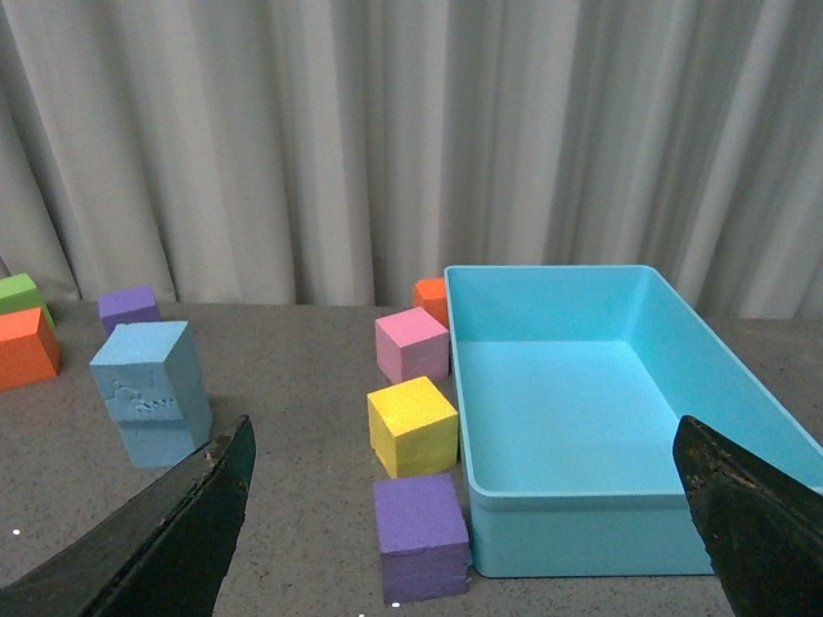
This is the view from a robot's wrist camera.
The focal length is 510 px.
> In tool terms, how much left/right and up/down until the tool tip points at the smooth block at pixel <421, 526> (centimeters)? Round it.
0 left, 22 down
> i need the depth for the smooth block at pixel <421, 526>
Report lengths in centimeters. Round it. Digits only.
34
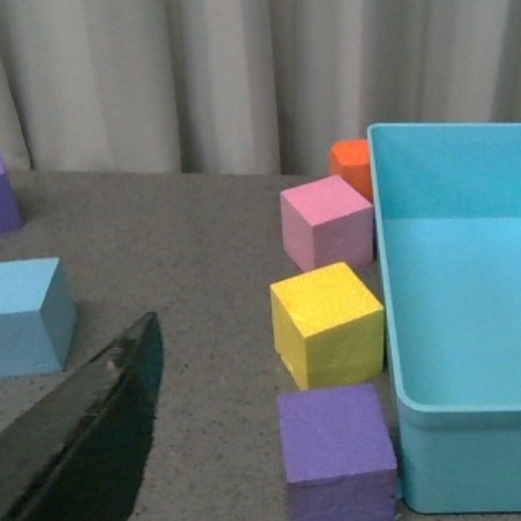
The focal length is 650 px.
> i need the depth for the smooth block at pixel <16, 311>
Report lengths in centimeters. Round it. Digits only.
43
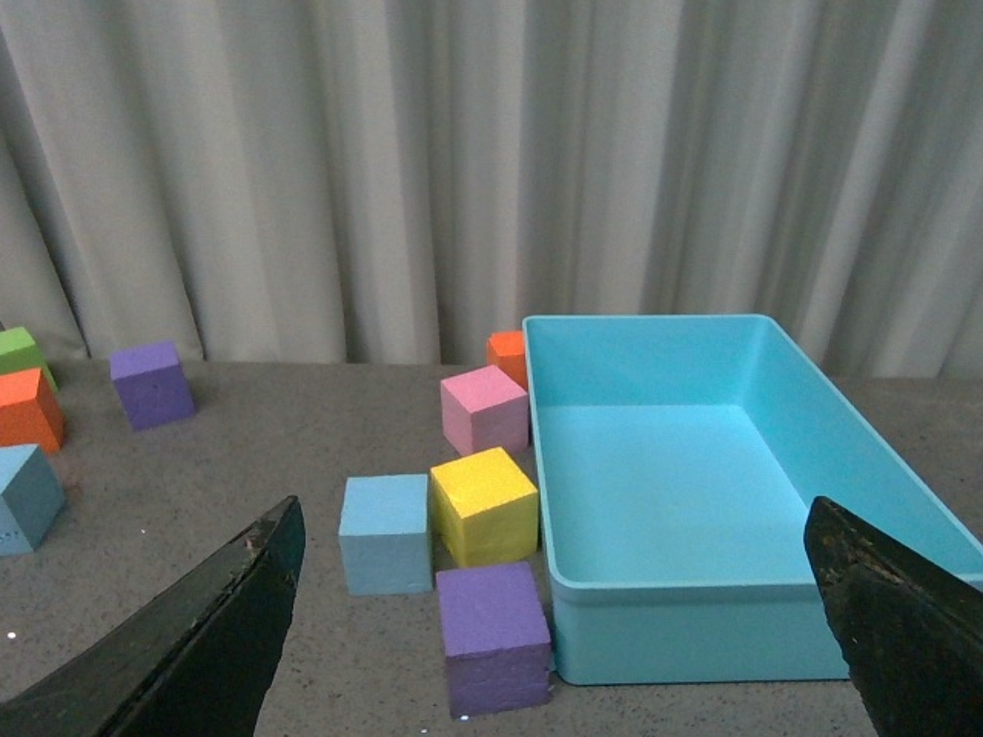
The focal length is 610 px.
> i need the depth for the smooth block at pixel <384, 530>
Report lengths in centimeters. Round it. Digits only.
41
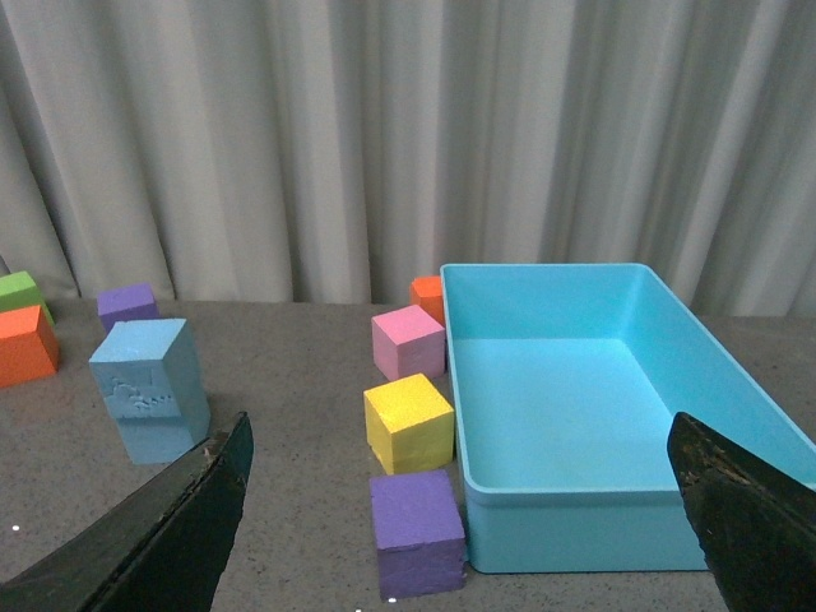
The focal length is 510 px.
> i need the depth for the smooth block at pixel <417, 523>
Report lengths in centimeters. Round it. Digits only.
34
